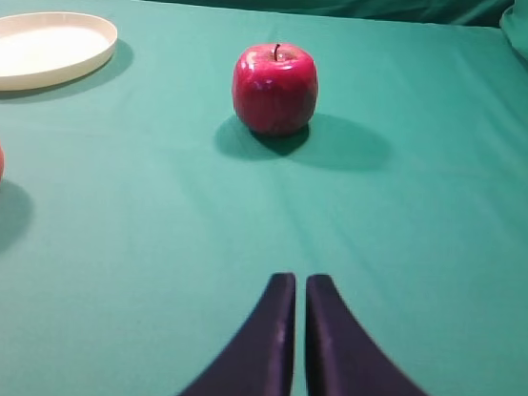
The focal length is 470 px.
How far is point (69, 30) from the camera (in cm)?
59.2
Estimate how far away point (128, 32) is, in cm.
60.1
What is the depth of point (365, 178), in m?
0.377
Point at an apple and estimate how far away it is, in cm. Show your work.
Position in the image: (275, 88)
Edges: (274, 44), (274, 135)
Size in the image = 135 - 44 = 91 px
Real size ~ 7.7 cm
Distance from the camera = focal length * real size / size in the image = 470 * 7.7 / 91 = 39.8 cm
